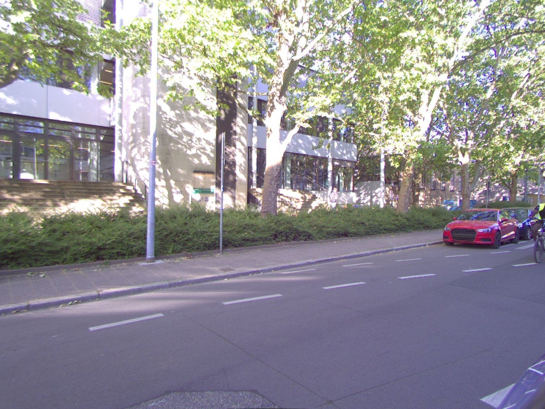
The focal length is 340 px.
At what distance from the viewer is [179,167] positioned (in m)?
17.1

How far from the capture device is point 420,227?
55.6ft

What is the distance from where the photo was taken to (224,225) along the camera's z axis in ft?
33.6

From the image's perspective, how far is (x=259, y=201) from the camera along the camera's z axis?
13.2 meters

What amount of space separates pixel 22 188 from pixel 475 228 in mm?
17074

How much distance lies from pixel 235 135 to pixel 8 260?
14.0 metres

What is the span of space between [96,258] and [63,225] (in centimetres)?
114

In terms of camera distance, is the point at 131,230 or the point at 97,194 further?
the point at 97,194

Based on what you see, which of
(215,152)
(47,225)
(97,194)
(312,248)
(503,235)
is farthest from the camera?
(215,152)

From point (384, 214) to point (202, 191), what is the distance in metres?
9.30

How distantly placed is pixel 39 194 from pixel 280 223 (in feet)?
30.9

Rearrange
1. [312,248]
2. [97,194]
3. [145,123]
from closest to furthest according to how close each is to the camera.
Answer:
[312,248] → [97,194] → [145,123]

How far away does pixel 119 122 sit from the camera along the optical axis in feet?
52.8

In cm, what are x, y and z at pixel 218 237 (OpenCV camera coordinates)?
(-153, 88, 950)

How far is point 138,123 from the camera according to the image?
1642 cm

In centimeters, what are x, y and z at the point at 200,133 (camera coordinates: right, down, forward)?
(-381, -361, 1785)

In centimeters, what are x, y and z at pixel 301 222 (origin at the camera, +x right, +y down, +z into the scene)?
(104, 60, 1211)

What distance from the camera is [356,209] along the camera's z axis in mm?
15817

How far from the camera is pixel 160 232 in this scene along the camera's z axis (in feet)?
29.5

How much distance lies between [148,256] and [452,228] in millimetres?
10839

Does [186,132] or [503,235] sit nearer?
[503,235]

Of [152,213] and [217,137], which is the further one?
[217,137]

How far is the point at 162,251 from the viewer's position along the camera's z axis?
852cm
